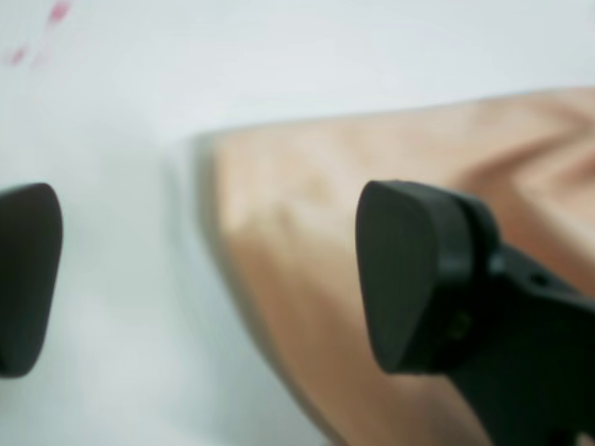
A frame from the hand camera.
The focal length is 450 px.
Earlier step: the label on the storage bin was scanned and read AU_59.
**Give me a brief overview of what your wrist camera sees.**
A peach-coloured, fabric-like item with some creases lies on a pale, whitish surface. Dark parts of the gripper are in the foreground, and there are a few small pink marks near the top left. The whole view is rather blurry.

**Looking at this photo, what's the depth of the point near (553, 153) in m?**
0.287 metres

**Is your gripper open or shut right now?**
The gripper is open.

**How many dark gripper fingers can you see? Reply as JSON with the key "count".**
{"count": 2}

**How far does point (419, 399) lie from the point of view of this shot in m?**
0.215 metres

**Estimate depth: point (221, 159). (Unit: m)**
0.259 metres

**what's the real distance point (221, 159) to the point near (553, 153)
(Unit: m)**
0.190 metres

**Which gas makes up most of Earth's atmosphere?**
Nitrogen

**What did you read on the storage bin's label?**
AU_59

